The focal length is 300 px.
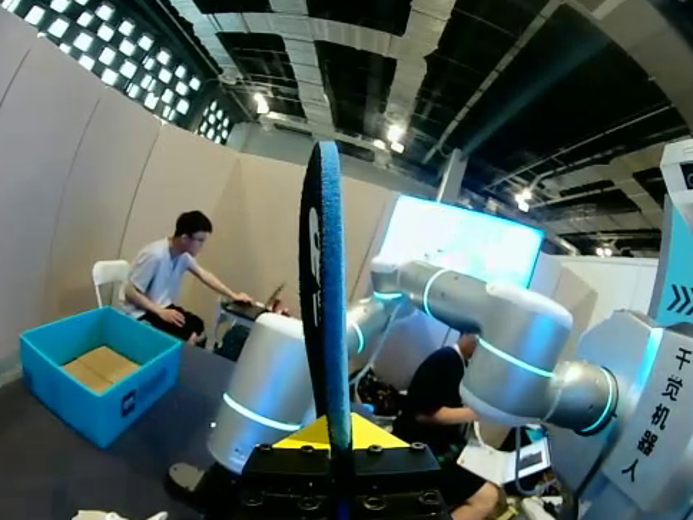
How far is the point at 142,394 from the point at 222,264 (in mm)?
2186

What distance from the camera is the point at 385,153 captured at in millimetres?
6487

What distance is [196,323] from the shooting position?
6.233ft

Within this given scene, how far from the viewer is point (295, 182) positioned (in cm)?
253.4

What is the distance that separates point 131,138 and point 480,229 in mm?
2580

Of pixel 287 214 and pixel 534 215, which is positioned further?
pixel 534 215

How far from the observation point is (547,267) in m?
2.161

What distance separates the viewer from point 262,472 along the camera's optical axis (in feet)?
0.220

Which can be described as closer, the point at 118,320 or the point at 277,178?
the point at 118,320

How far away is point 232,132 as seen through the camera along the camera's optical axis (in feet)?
21.236

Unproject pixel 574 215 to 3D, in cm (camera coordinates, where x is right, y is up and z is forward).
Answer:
(486.5, 113.0, 511.1)

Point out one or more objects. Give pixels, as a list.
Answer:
- insole (325, 278)

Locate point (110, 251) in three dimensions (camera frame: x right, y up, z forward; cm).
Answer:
(-197.8, 14.5, 199.4)

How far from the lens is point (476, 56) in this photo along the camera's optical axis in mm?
3119

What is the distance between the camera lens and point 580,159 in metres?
3.773

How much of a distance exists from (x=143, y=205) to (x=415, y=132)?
5020 mm

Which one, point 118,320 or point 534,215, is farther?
point 534,215

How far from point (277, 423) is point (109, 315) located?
30.80 inches
